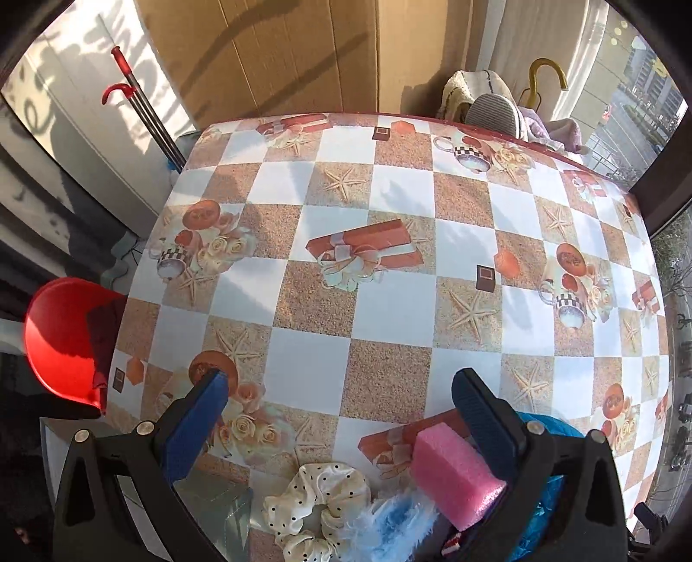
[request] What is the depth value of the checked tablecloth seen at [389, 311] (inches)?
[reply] around 8.4 in
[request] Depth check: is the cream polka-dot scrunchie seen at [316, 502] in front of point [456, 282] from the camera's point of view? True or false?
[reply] true
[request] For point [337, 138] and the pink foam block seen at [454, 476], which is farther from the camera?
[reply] point [337, 138]
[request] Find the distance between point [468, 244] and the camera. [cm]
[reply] around 22.9 cm
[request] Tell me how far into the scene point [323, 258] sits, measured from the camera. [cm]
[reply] around 23.5 cm
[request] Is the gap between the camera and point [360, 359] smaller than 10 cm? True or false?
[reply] false
